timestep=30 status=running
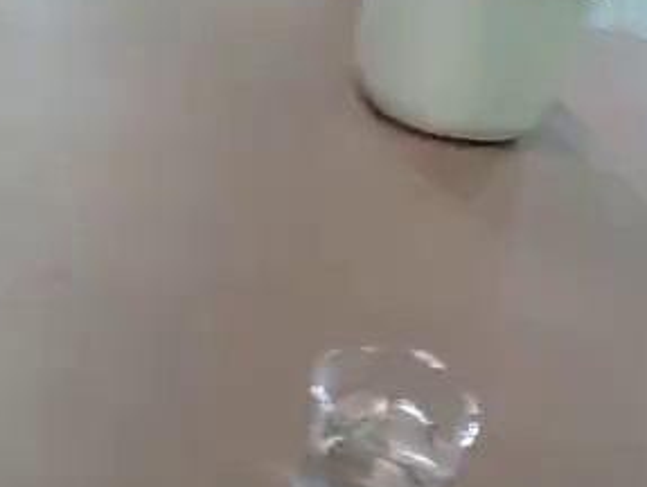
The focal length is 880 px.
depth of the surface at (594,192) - 55 centimetres.
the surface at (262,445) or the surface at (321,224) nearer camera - The surface at (262,445).
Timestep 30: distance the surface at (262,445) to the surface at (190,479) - 3 centimetres.
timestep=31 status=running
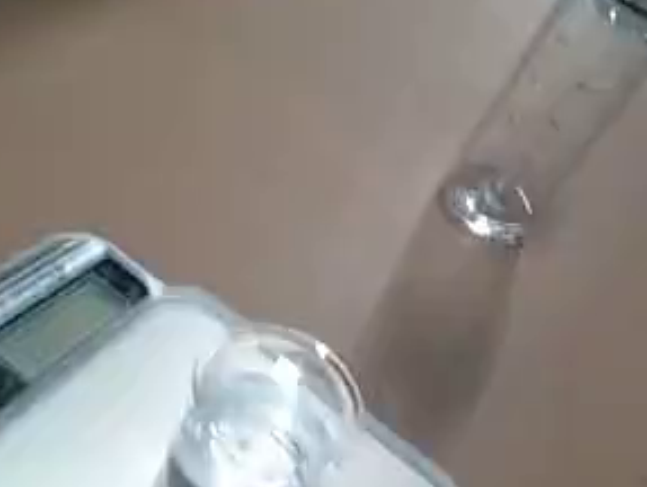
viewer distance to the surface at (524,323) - 46 centimetres.
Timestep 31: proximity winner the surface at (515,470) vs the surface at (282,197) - The surface at (515,470).
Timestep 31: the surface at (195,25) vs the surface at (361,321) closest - The surface at (361,321).
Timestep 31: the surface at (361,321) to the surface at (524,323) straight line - 10 centimetres.
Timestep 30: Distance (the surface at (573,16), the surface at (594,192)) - 11 centimetres.
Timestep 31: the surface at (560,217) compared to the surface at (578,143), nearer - The surface at (578,143).
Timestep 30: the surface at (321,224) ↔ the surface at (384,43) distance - 16 centimetres.
